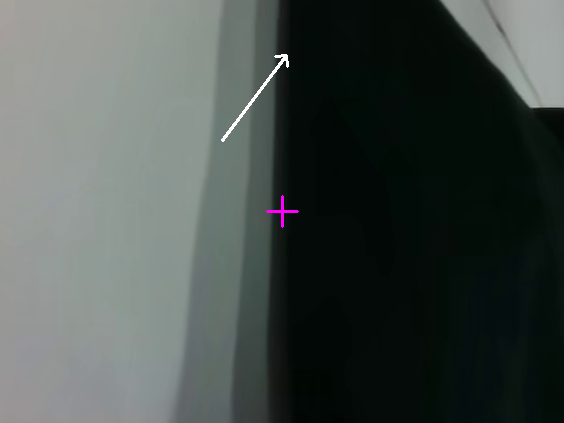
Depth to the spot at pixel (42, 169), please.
14.9 cm

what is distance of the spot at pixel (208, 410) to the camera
18.4 cm

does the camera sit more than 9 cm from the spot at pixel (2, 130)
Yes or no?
yes

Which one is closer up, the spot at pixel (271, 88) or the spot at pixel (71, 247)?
the spot at pixel (71, 247)

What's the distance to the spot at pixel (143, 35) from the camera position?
18.2 cm

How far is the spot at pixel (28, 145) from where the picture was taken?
14.6 cm

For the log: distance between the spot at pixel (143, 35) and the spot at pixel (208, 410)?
9.3 cm

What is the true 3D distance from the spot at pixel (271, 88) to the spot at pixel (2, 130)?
10.6 cm

